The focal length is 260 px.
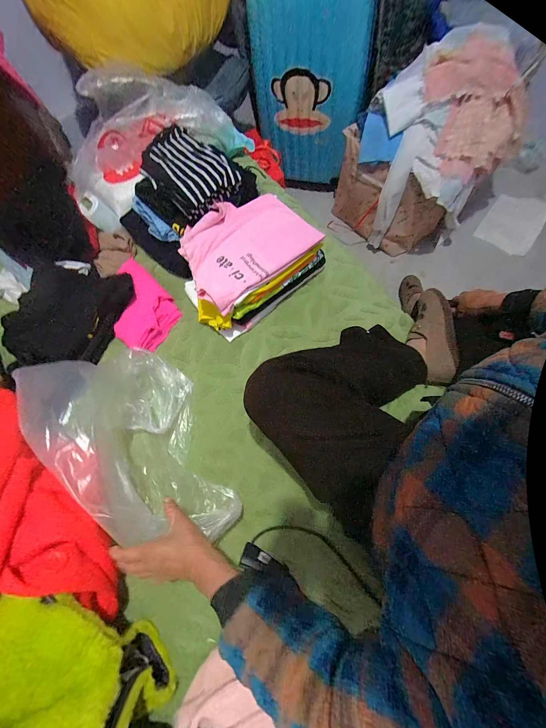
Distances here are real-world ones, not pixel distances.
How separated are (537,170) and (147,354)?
60.68 inches

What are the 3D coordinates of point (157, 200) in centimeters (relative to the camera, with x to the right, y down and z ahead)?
(-25.7, -36.6, 58.9)

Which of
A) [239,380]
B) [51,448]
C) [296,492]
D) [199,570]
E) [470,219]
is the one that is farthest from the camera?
[470,219]

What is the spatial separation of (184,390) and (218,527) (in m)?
0.281

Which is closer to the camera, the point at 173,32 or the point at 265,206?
the point at 265,206

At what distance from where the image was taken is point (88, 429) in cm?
41.3

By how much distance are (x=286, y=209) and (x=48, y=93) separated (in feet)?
4.705

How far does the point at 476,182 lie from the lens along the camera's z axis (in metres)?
0.904

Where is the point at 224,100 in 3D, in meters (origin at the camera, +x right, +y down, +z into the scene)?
(-0.193, -1.050, 1.054)

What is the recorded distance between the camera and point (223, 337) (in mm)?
608

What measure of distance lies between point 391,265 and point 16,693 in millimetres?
1436

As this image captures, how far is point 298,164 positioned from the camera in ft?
3.875

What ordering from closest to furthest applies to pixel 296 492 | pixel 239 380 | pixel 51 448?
pixel 51 448, pixel 296 492, pixel 239 380

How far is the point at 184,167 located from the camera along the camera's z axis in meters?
0.574

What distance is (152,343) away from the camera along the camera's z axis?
63.3 cm

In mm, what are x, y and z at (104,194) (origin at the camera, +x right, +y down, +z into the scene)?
(-461, -465, 723)

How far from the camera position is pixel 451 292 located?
3.939 ft

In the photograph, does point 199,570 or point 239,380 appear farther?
point 239,380

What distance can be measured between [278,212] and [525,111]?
0.955 metres

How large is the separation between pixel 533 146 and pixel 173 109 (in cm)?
123.9

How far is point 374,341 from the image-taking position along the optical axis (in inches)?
21.98

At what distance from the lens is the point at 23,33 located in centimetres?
100.2

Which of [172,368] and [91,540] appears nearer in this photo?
[91,540]
